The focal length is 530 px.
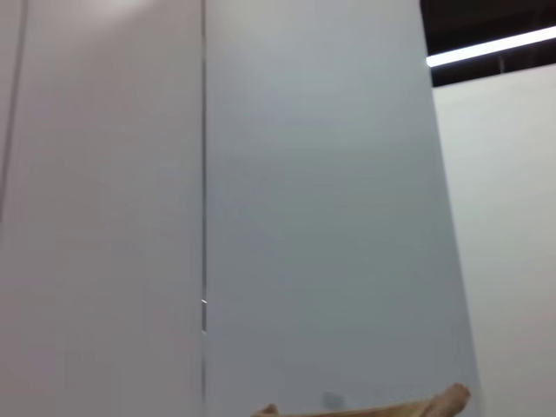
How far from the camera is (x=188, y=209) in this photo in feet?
2.72

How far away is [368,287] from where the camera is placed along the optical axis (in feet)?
2.55

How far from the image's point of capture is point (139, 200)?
704mm

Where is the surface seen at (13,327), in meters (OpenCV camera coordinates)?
(-0.236, 0.107, 0.487)

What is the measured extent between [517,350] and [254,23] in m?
1.21

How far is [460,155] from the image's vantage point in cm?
180.0

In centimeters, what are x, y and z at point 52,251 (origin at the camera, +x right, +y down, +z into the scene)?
(-22.4, 4.2, 54.5)

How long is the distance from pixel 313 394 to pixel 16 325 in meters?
0.42

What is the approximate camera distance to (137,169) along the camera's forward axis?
0.71 metres

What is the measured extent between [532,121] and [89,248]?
1.64 m

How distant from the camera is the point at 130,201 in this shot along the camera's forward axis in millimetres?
686

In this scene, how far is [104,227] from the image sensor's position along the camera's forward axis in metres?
0.63

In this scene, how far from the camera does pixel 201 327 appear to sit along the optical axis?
0.82 metres

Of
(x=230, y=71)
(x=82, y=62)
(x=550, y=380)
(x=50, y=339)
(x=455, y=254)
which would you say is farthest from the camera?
(x=550, y=380)

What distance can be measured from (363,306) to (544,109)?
1.39 meters

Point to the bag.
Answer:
(382,412)

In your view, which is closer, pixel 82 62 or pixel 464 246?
pixel 82 62

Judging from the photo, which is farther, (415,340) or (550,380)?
(550,380)
